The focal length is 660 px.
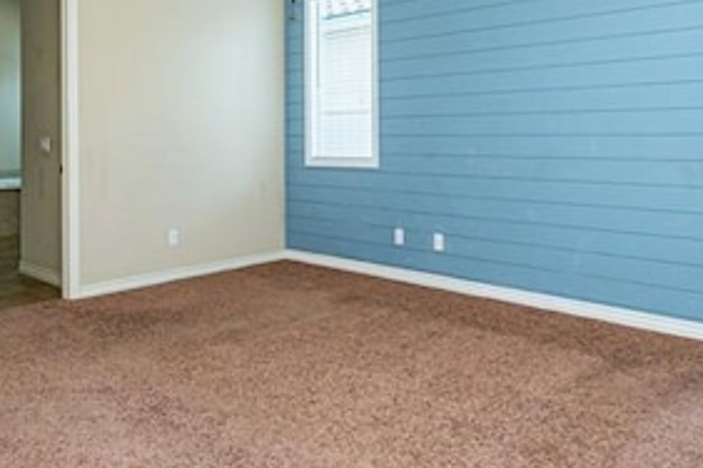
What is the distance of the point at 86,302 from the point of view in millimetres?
4643

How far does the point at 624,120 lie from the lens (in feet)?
13.5

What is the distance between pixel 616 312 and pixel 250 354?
2.27 m

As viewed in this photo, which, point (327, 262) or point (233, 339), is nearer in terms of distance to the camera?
point (233, 339)

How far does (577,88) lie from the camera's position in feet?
14.0

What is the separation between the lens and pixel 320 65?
5.83m

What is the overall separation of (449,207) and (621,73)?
5.10 feet

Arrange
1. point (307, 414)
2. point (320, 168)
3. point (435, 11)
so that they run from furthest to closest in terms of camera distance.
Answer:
point (320, 168) > point (435, 11) > point (307, 414)

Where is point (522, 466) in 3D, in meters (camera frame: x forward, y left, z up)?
(2.53, -0.59, -0.79)

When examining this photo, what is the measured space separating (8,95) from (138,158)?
5109 millimetres

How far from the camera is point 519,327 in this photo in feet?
13.8

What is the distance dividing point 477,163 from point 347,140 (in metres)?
1.30

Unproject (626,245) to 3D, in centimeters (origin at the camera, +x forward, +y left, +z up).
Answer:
(420, -166, -3)

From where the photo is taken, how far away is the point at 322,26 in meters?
5.77

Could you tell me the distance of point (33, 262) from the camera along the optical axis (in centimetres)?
556

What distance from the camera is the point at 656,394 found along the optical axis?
3.20 m

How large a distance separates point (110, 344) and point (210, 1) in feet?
9.92

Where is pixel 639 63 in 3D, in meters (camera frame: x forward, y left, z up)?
(4.00, -1.73, 1.05)

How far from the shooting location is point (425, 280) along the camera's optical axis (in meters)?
5.24

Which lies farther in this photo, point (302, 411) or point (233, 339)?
point (233, 339)

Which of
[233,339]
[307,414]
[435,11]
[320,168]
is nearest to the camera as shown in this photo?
[307,414]

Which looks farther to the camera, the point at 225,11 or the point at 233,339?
the point at 225,11

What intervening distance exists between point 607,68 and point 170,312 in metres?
3.21
